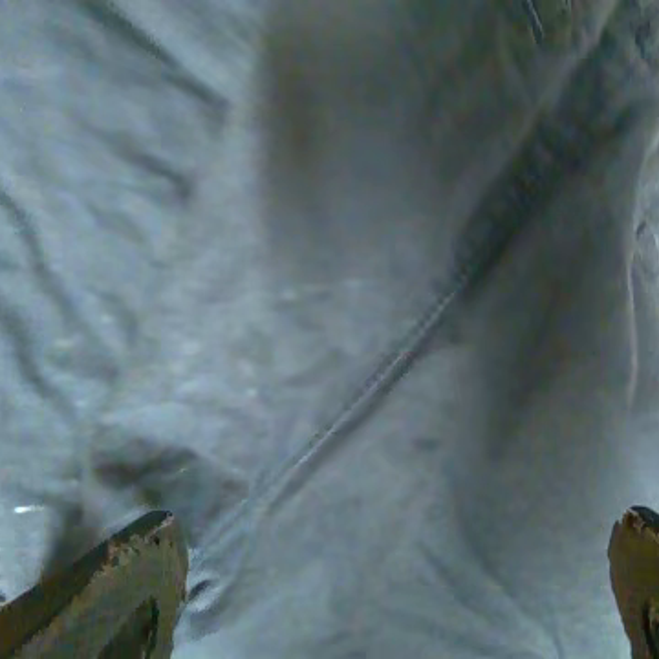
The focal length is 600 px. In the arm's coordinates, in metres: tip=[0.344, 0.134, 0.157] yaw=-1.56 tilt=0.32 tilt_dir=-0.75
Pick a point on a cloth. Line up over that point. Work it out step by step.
Cloth: at (405, 304)
Where the gripper would land: (325, 359)
Gap right in the image ≈ 0.027 m
Gap up in the image ≈ 0.017 m
Image right, in the arm's axes = (cos(yaw), sin(yaw)) = (cos(-1.56), sin(-1.56)) = (0.011, -1.000)
Image up, in the arm's axes = (-sin(yaw), cos(yaw)) = (1.000, 0.011)
Move = gap right × image right + gap up × image up = 0.027 × (0.011, -1.000) + 0.017 × (1.000, 0.011) = (0.017, -0.027) m
Target = tip + move = (0.344, 0.134) + (0.017, -0.027) = (0.361, 0.107) m
Length of the move = √(0.017² + (-0.027)²) = 0.032 m
Lined up before the move (within 0.02 m)? 0.032 ≥ 0.02, so no
